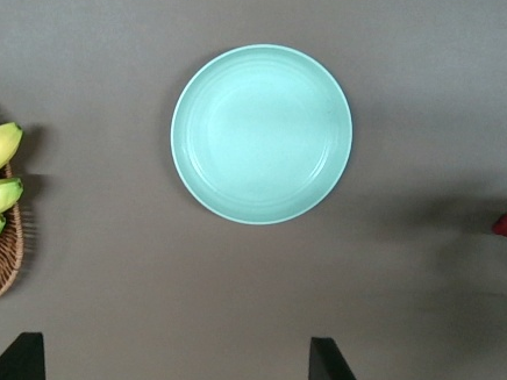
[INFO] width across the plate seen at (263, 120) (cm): 19.7
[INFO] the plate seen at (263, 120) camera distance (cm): 50.7
